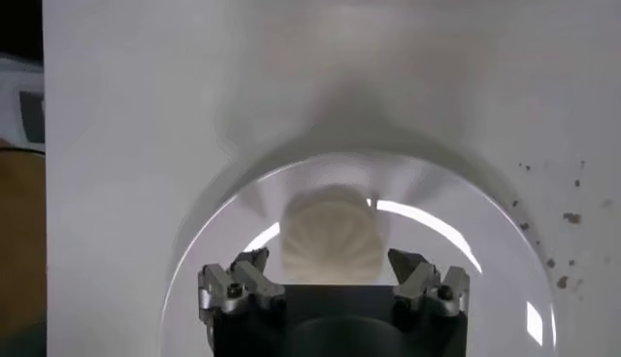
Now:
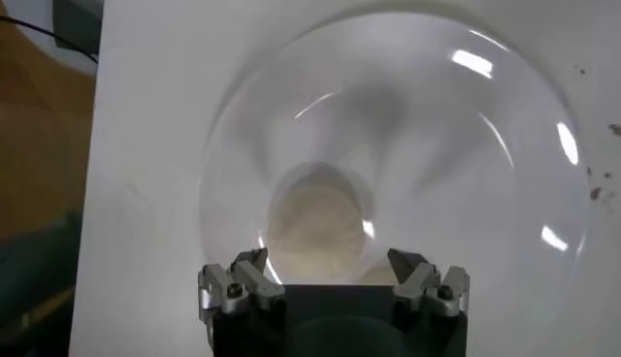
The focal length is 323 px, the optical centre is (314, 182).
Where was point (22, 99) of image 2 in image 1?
[2, 184]
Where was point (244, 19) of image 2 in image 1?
[186, 159]
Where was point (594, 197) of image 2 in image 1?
[561, 286]
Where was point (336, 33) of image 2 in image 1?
[275, 173]
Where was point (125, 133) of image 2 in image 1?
[82, 284]
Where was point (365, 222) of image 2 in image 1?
hidden
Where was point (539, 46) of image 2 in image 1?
[482, 147]
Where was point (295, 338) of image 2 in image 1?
on the gripper
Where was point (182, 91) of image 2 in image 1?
[135, 236]
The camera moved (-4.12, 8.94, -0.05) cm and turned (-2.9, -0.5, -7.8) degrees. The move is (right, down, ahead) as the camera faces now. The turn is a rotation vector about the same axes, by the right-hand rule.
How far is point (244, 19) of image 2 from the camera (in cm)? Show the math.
Match in image 1: (186, 159)
Lens distortion: small
Corrected for the turn = (186, 159) rotated by (2.9, 0.5, 7.8) degrees = (194, 126)
Parallax in y = 126 - 19 = 107 px
Pixels from centre = 126 - 182 = -56 px
Depth = (focal length · move down - pixels from centre · move ahead) / parallax = (323 · 8.94 - (-56) · (-0.05)) / 107 = (2887.62 - 2.8) / 107 = 2884.82 / 107 = 27.0 cm
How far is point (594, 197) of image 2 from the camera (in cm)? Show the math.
Match in image 1: (561, 286)
Lens distortion: small
Corrected for the turn = (561, 286) rotated by (2.9, 0.5, 7.8) degrees = (546, 301)
Parallax in y = 301 - 197 = 104 px
Pixels from centre = 301 - 182 = 119 px
Depth = (focal length · move down - pixels from centre · move ahead) / parallax = (323 · 8.94 - 119 · (-0.05)) / 104 = (2887.62 - (-5.95)) / 104 = 2893.57 / 104 = 27.8 cm
